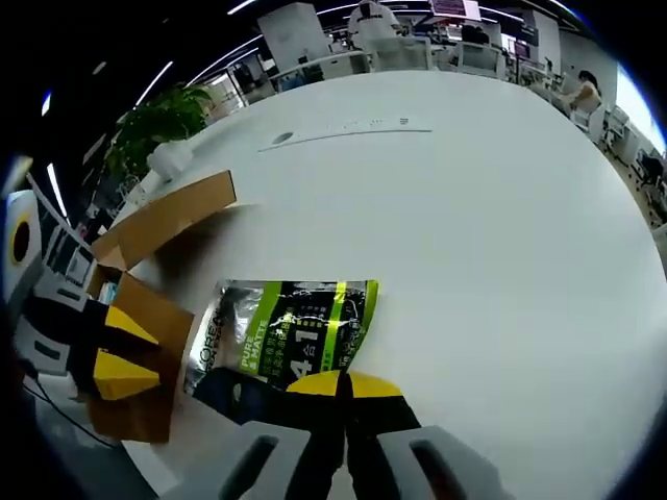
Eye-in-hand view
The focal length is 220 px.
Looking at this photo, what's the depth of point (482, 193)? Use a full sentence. The estimated depth of point (482, 193) from the camera is 166 mm.
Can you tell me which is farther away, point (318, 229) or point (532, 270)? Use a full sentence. Given point (318, 229) and point (532, 270), the farther one from the lens is point (318, 229).
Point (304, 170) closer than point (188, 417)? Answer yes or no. No.
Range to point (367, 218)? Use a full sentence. From the viewpoint of this photo, point (367, 218) is 183 mm away.
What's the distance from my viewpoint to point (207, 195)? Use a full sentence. Point (207, 195) lies at roughly 186 mm from the camera.
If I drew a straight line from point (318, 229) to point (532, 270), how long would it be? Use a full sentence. Taking depth into account, point (318, 229) and point (532, 270) are 181 mm apart.
